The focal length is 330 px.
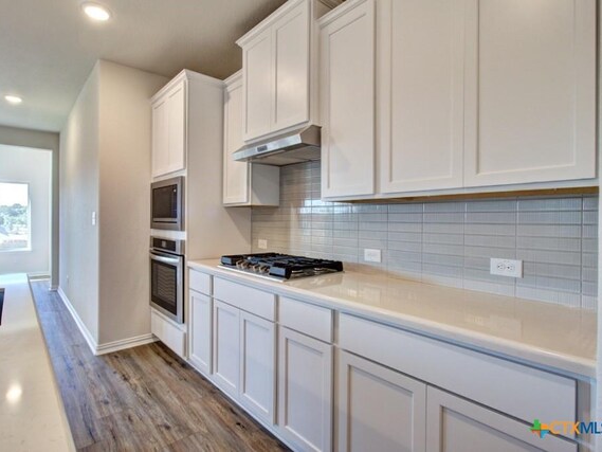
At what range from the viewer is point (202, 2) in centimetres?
214

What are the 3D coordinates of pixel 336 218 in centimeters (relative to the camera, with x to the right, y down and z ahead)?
(25, -5, 229)

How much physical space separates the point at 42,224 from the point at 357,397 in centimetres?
829

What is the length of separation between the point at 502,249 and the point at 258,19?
2189 mm

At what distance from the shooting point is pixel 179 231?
2696 mm

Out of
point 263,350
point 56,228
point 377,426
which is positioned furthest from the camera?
point 56,228

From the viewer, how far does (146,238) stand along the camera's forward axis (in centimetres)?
315

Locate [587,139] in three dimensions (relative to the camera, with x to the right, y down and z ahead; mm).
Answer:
(916, -278, 1086)

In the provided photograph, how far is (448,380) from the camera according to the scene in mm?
1093

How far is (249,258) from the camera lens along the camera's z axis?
231 centimetres

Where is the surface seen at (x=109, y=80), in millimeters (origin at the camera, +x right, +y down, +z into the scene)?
(-1770, -1336, 2918)

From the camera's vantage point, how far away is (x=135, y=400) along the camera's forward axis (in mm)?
2188

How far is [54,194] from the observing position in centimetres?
532

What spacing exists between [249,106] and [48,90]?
2943 millimetres

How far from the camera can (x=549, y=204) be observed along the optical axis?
1.42m

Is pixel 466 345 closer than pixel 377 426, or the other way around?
pixel 466 345

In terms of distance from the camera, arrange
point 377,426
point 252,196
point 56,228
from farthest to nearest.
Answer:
point 56,228
point 252,196
point 377,426

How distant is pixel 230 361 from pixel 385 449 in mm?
1171

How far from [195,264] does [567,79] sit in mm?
2328

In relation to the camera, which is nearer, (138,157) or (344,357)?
(344,357)

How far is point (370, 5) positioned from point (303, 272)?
1.45 meters

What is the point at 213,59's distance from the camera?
2954 millimetres

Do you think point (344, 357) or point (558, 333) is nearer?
point (558, 333)
